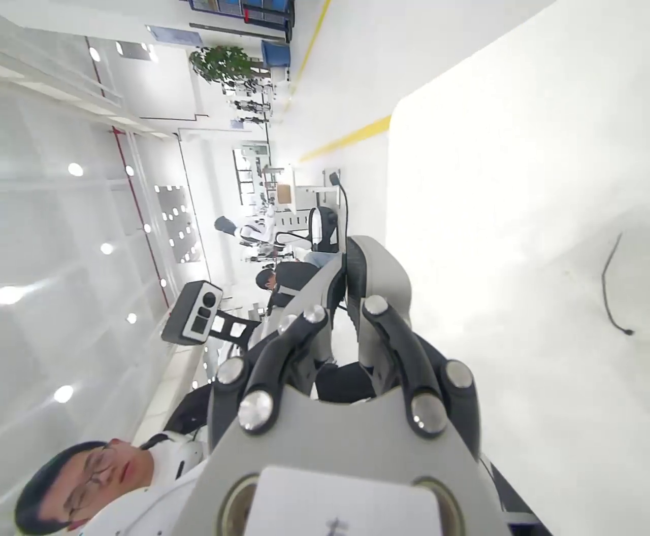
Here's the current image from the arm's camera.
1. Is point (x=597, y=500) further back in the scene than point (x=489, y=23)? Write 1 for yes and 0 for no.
0
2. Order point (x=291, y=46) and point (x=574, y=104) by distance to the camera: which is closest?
point (x=574, y=104)
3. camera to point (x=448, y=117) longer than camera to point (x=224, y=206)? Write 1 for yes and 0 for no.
0
